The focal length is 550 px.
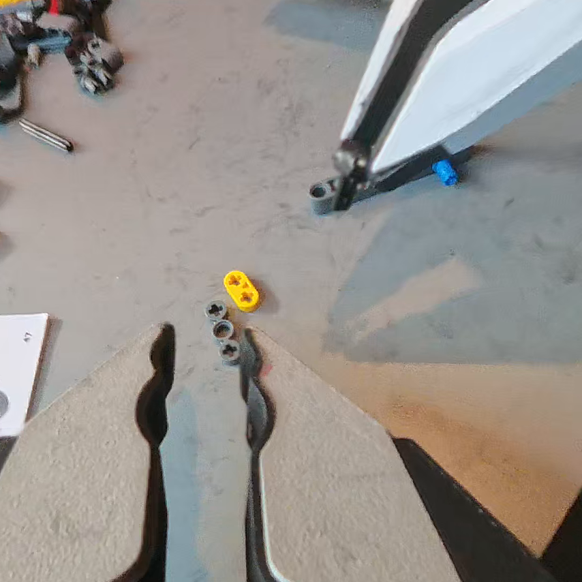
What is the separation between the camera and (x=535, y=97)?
4.52 inches

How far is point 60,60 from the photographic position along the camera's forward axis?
0.875 feet

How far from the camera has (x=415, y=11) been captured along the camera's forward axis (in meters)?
0.123

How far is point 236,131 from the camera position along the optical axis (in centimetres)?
22.8

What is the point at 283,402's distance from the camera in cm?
10.2

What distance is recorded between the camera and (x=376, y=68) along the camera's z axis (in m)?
0.129

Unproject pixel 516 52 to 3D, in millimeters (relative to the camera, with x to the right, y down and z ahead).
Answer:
(37, -39, 110)

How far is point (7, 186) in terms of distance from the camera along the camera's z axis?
229mm

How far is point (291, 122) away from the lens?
226 millimetres

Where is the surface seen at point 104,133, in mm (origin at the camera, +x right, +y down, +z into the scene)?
(-82, -65, 238)

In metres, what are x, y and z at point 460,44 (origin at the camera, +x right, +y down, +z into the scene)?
(0.028, -0.042, 0.113)

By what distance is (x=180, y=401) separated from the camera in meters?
0.170
